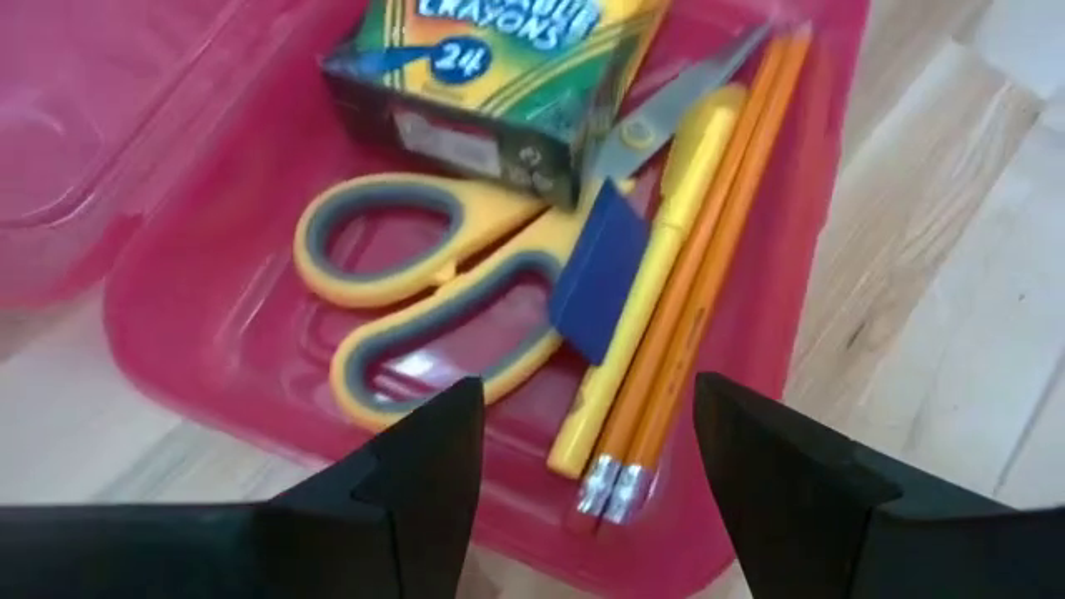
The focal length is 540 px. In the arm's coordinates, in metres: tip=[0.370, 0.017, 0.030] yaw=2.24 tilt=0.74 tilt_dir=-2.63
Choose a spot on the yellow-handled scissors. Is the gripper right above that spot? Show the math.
Yellow-handled scissors: pixel (486, 210)
Going straight down, the gripper lands at: (565, 420)
Offset right in the image ≈ -0.021 m
Offset up in the image ≈ 0.059 m
Image right, in the arm's axes = (cos(yaw), sin(yaw)) = (cos(2.24), sin(2.24)) = (-0.620, 0.784)
Image up, in the arm's axes = (-sin(yaw), cos(yaw)) = (-0.784, -0.620)
Move = offset right · image right + offset up · image up = -0.021 · (-0.620, 0.784) + 0.059 · (-0.784, -0.620) = (-0.033, -0.053) m
New position = tip + move = (0.370, 0.017) + (-0.033, -0.053) = (0.337, -0.036) m
Length of the move = √((-0.033)² + (-0.053)²) = 0.062 m
Lined up (within 0.02 m)? 0.062 ≥ 0.02, so no
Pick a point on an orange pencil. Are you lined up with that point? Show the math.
Orange pencil: pixel (644, 451)
Going straight down, the gripper lands at: (565, 420)
Offset right in the image ≈ 0.020 m
Offset up in the image ≈ -0.007 m
Image right, in the arm's axes = (cos(yaw), sin(yaw)) = (cos(2.24), sin(2.24)) = (-0.620, 0.784)
Image up, in the arm's axes = (-sin(yaw), cos(yaw)) = (-0.784, -0.620)
Move = offset right · image right + offset up · image up = 0.020 · (-0.620, 0.784) + (-0.007) · (-0.784, -0.620) = (-0.007, 0.020) m
New position = tip + move = (0.370, 0.017) + (-0.007, 0.020) = (0.363, 0.037) m
Length of the move = √((-0.007)² + 0.020²) = 0.021 m
Lined up (within 0.02 m)? 0.021 ≥ 0.02, so no
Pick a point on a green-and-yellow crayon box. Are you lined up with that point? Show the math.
Green-and-yellow crayon box: pixel (486, 82)
Going straight down, the gripper lands at: (565, 420)
Offset right in the image ≈ -0.023 m
Offset up in the image ≈ 0.082 m
Image right, in the arm's axes = (cos(yaw), sin(yaw)) = (cos(2.24), sin(2.24)) = (-0.620, 0.784)
Image up, in the arm's axes = (-sin(yaw), cos(yaw)) = (-0.784, -0.620)
Move = offset right · image right + offset up · image up = -0.023 · (-0.620, 0.784) + 0.082 · (-0.784, -0.620) = (-0.050, -0.069) m
New position = tip + move = (0.370, 0.017) + (-0.050, -0.069) = (0.320, -0.052) m
Length of the move = √((-0.050)² + (-0.069)²) = 0.085 m
Lined up (within 0.02 m)? 0.085 ≥ 0.02, so no
